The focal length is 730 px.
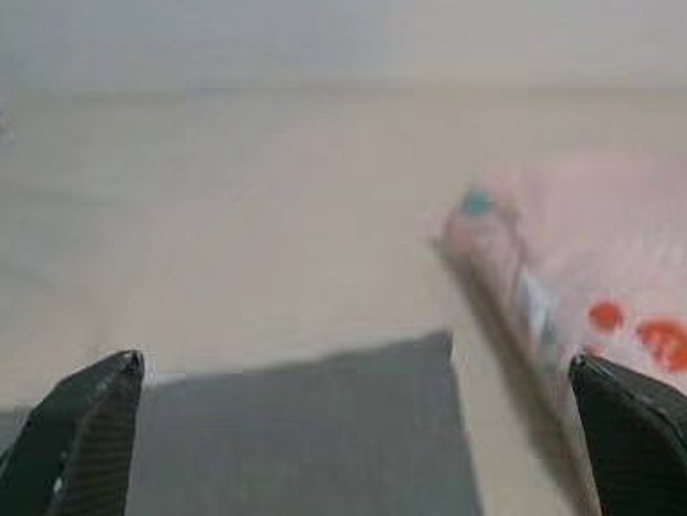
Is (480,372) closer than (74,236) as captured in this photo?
Yes

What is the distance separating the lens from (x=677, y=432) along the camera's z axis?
0.087m

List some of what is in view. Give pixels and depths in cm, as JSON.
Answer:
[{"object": "grey pillow", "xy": [229, 502], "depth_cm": 38.4}]

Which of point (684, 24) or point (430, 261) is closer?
point (430, 261)

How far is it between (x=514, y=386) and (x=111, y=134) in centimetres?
60.5

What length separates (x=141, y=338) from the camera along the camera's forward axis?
643 millimetres

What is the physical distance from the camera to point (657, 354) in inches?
18.21

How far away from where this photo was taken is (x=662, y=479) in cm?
8.6

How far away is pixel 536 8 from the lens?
0.887m

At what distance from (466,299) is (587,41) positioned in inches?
17.05

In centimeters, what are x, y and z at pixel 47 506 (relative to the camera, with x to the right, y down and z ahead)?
(-3.0, 2.5, 7.1)

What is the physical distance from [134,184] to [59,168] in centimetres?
11.8

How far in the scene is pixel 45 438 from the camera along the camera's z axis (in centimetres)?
8.0

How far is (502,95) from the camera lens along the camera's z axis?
3.123 ft

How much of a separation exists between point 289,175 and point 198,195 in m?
0.104

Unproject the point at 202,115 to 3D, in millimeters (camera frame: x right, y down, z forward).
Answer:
(-183, -183, 938)

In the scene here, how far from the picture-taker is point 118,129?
0.929 m
